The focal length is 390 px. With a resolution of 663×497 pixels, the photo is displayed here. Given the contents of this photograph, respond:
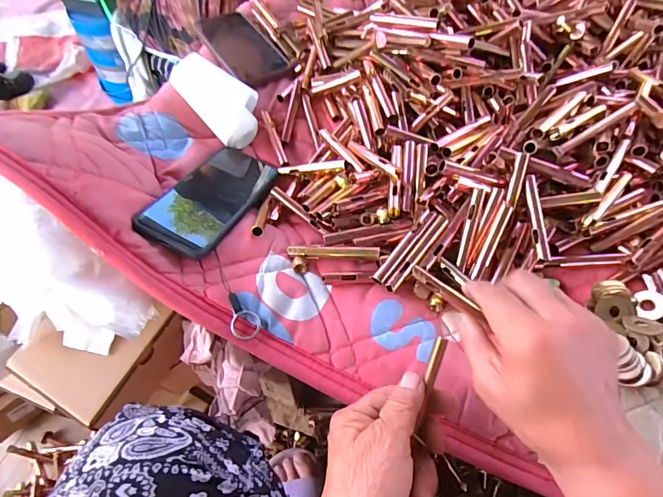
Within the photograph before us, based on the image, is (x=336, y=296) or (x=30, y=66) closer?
(x=336, y=296)

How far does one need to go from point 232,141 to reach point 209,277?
0.183 m

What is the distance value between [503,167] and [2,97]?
1.682 m

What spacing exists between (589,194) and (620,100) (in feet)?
0.517

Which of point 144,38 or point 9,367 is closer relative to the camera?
point 9,367

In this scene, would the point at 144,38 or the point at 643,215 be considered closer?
the point at 643,215

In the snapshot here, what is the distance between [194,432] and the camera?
0.803ft

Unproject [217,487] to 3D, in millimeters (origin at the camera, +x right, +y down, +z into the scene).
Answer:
(-71, 148, 226)

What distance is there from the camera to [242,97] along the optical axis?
0.442 meters

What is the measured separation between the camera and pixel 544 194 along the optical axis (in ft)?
1.291

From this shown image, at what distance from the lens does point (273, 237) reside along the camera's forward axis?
0.370m

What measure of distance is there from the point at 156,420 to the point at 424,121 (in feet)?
1.243

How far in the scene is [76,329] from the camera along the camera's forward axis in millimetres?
387

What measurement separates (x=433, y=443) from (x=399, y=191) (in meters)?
0.218

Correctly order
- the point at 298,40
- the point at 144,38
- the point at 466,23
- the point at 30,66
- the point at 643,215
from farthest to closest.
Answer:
the point at 30,66, the point at 144,38, the point at 298,40, the point at 466,23, the point at 643,215

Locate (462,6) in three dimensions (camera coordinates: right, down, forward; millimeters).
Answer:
(156, -291, 498)

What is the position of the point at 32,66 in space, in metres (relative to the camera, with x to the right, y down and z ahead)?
(-1.162, -0.703, 1.472)

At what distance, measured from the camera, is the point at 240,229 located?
1.203 ft

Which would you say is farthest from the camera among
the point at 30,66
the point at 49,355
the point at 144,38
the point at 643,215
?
the point at 30,66

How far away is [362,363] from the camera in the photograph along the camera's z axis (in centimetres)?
31.4

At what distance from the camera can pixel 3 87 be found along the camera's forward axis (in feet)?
4.299

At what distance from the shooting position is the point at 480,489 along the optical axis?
554 mm

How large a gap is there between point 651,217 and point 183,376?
1.742ft
